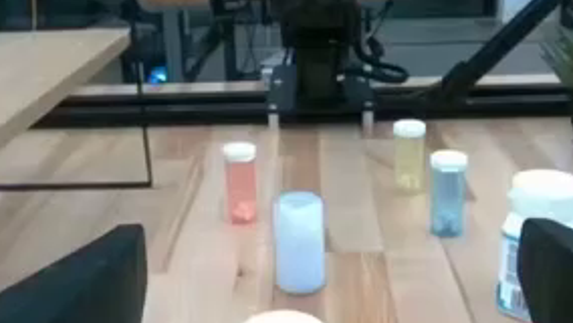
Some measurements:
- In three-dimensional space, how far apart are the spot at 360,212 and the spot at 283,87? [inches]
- Roughly 10.5in.
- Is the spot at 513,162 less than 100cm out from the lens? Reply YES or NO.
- YES
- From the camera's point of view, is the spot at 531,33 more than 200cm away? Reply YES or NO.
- NO
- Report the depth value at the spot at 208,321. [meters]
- Around 0.410m.
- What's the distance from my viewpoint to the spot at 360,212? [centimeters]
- The camera is 54.1cm from the spot at 360,212.
